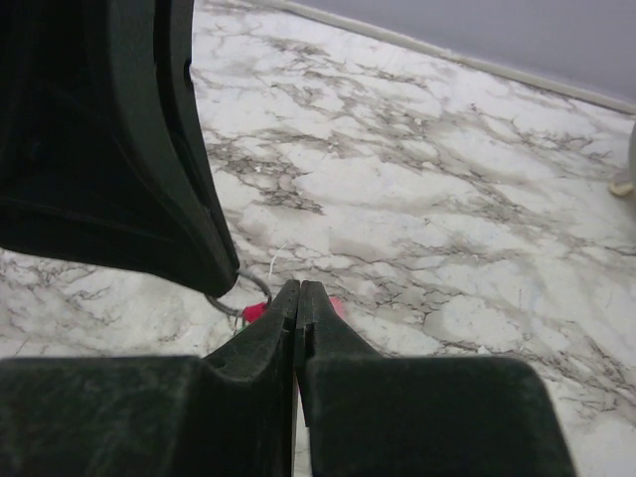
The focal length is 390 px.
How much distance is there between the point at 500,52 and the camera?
55.2cm

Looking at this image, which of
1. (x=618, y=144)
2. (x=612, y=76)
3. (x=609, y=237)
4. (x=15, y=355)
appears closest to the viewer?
(x=15, y=355)

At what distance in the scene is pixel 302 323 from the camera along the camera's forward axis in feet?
0.328

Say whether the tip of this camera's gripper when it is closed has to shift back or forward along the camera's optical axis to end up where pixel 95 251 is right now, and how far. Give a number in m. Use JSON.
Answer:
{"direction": "back", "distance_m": 0.021}

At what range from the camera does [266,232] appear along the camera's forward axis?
0.377 meters

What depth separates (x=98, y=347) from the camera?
0.310m

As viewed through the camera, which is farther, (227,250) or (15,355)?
(15,355)

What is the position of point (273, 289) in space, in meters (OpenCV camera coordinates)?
(-0.040, 0.043, 0.344)

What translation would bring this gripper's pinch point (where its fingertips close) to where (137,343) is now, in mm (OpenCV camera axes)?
(-140, 65, 164)

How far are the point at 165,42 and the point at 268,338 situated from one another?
0.249 ft

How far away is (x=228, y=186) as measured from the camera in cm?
40.6

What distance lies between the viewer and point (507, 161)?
44.2 centimetres

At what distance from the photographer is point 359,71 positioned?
527mm

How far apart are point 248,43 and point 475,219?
1.309 ft

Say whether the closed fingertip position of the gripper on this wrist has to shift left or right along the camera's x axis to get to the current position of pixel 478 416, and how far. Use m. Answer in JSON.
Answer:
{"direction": "right", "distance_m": 0.020}

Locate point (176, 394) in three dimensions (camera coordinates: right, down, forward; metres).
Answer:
(-0.012, 0.013, 0.032)

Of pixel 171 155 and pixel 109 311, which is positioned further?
pixel 109 311

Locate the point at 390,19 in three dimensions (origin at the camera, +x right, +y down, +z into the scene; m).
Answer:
(0.106, -0.334, 0.586)

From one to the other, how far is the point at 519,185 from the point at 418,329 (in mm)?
212

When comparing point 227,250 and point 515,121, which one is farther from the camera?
point 515,121

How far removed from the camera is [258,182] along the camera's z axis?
41.1 cm

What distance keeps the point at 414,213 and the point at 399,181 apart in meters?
0.044

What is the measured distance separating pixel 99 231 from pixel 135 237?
0.011 meters

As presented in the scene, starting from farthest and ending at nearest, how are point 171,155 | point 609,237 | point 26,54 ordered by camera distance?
point 609,237, point 171,155, point 26,54

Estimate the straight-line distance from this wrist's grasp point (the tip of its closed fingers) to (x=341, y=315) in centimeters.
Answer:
19.1

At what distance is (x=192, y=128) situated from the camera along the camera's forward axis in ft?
0.392

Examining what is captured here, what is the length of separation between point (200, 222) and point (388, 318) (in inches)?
9.46
